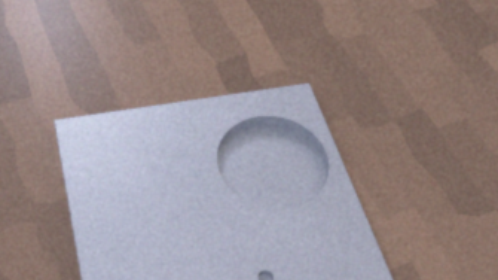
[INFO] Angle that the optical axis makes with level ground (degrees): 53
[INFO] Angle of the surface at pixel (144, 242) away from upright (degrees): 90
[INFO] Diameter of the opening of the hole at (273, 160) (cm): 5
